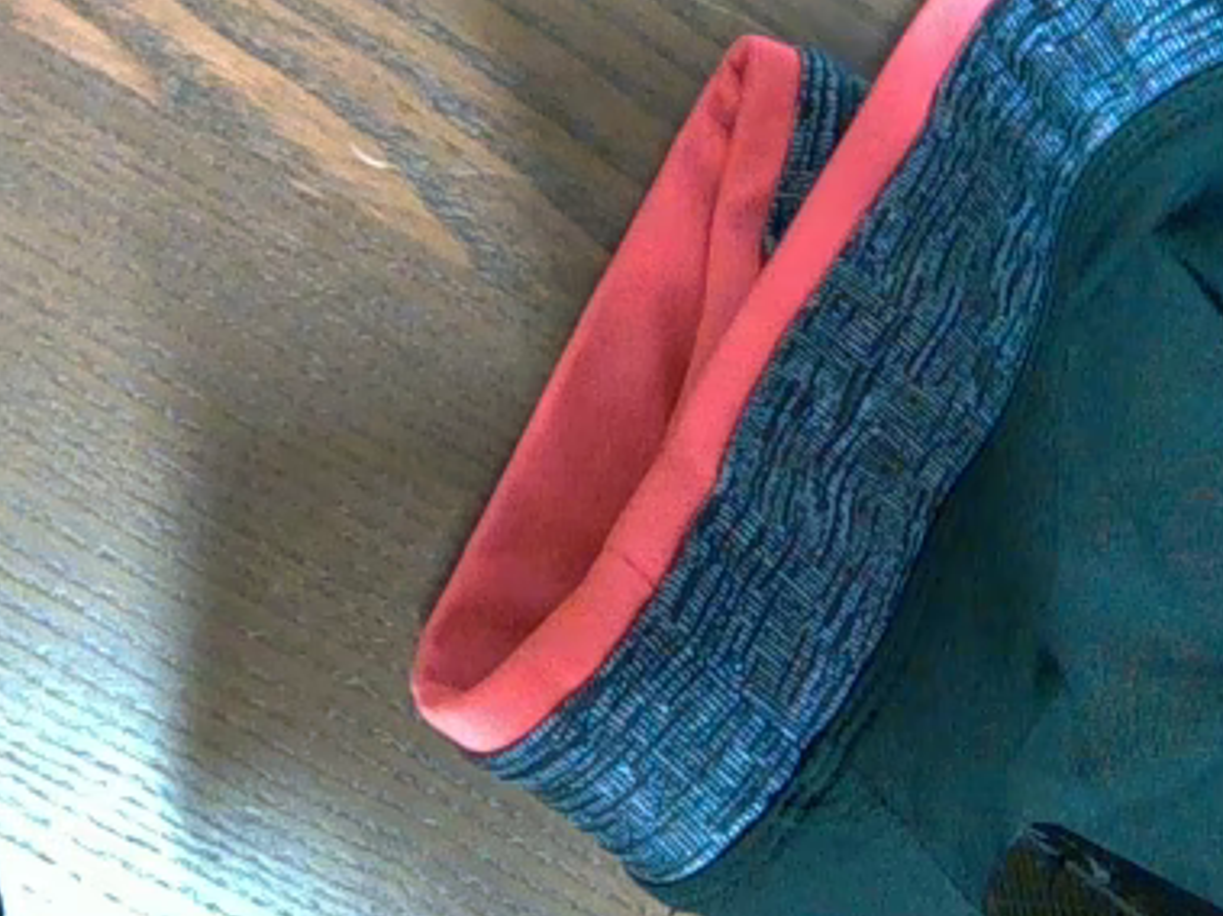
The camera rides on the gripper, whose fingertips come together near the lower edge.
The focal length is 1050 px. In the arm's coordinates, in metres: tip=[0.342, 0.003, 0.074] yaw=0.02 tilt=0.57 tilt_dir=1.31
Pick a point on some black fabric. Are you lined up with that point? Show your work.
Black fabric: at (1195, 669)
Where the gripper would land: (404, 757)
Offset right in the image ≈ 0.148 m
Offset up in the image ≈ 0.015 m
Image right, in the arm's axes = (cos(yaw), sin(yaw)) = (cos(0.02), sin(0.02)) = (1.000, 0.020)
Image up, in the arm's axes = (-sin(yaw), cos(yaw)) = (-0.020, 1.000)
Move = offset right * image right + offset up * image up = 0.148 * (1.000, 0.020) + 0.015 * (-0.020, 1.000) = (0.148, 0.018) m
New position = tip + move = (0.342, 0.003) + (0.148, 0.018) = (0.490, 0.021) m
Length of the move = sqrt(0.148^2 + 0.018^2) = 0.149 m
Lined up (within 0.02 m)? 0.149 >= 0.02, so no
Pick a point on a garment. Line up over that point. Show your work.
Garment: at (1001, 524)
Where the gripper would land: (404, 757)
Offset right in the image ≈ 0.109 m
Offset up in the image ≈ 0.042 m
Image right, in the arm's axes = (cos(yaw), sin(yaw)) = (cos(0.02), sin(0.02)) = (1.000, 0.020)
Image up, in the arm's axes = (-sin(yaw), cos(yaw)) = (-0.020, 1.000)
Move = offset right * image right + offset up * image up = 0.109 * (1.000, 0.020) + 0.042 * (-0.020, 1.000) = (0.108, 0.044) m
New position = tip + move = (0.342, 0.003) + (0.108, 0.044) = (0.450, 0.047) m
Length of the move = sqrt(0.108^2 + 0.044^2) = 0.117 m
Lined up already (within 0.02 m)? 0.117 >= 0.02, so no
